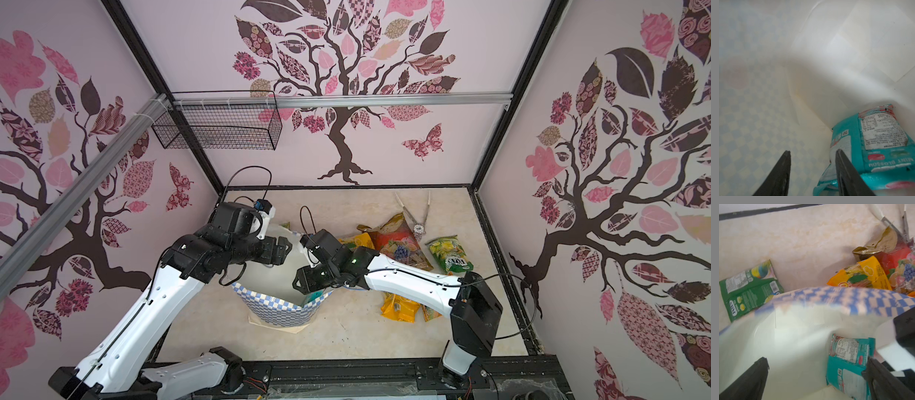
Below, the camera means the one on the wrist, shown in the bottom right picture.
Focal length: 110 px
(1) How far is the teal packet at (848, 361) in front of your fingers, counting only the gripper's forward direction?
Solution: about 0.117 meters
(2) If the gripper were to line up with the teal packet at (848, 361), would it shift left or right?
Solution: right
